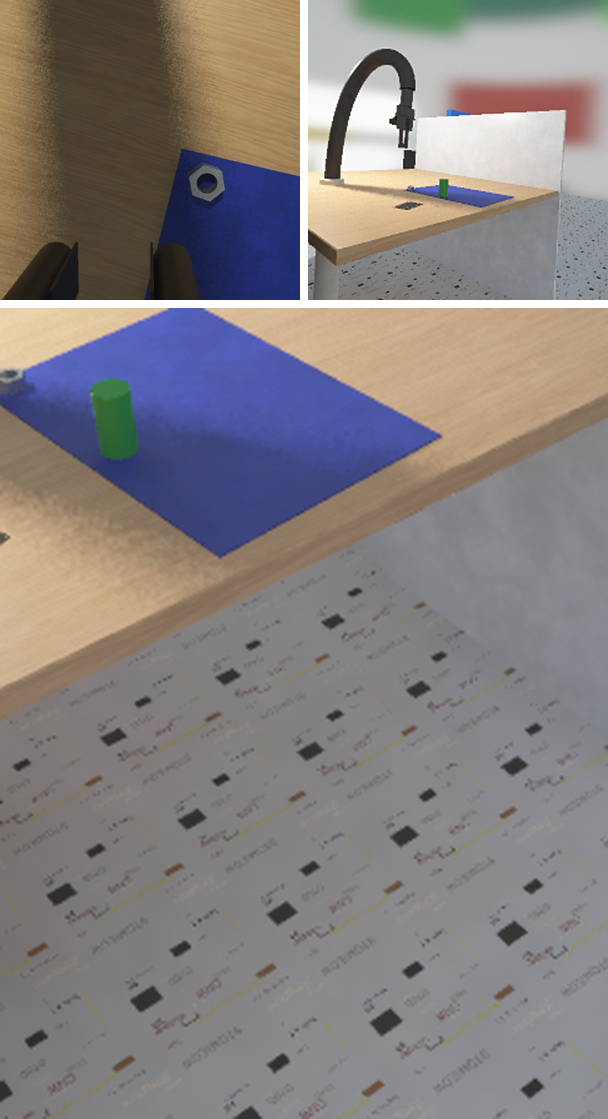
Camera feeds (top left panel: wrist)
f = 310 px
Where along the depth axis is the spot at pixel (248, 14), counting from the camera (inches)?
The spot at pixel (248, 14) sits about 9.3 in away.

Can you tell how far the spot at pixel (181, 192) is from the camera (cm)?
About 25.5 cm.

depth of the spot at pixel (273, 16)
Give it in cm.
The depth is 23.5 cm.

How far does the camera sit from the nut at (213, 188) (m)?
Roughly 0.244 m from the viewpoint.

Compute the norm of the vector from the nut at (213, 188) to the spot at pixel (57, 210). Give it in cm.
Best guess: 13.2 cm.

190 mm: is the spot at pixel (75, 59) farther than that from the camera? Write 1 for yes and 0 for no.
1

